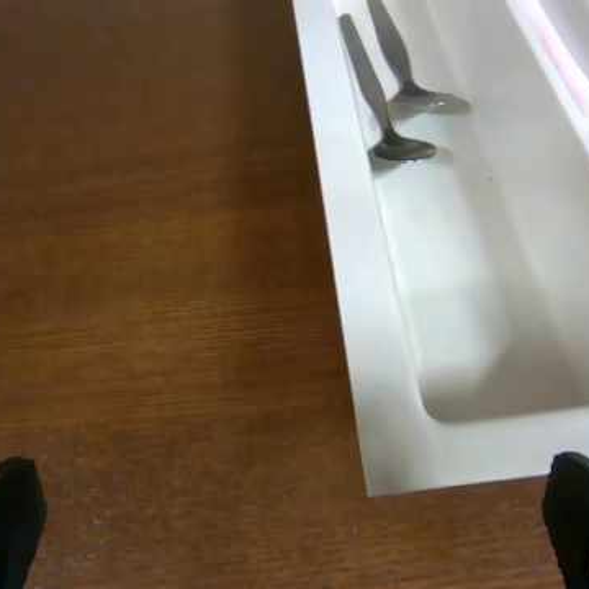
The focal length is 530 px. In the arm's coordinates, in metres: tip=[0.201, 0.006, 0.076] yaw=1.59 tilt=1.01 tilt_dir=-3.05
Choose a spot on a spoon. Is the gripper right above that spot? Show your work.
Spoon: pixel (403, 149)
Where the gripper would land: (326, 544)
Offset right in the picture ≈ 0.041 m
Offset up in the picture ≈ 0.168 m
Picture right, in the arm's axes = (cos(yaw), sin(yaw)) = (cos(1.59), sin(1.59)) = (-0.019, 1.000)
Picture up, in the arm's axes = (-sin(yaw), cos(yaw)) = (-1.000, -0.019)
Move = offset right * picture right + offset up * picture up = 0.041 * (-0.019, 1.000) + 0.168 * (-1.000, -0.019) = (-0.169, 0.038) m
New position = tip + move = (0.201, 0.006) + (-0.169, 0.038) = (0.032, 0.044) m
Distance to move = sqrt((-0.169)^2 + 0.038^2) = 0.173 m
Lined up (within 0.02 m)? 0.173 >= 0.02, so no
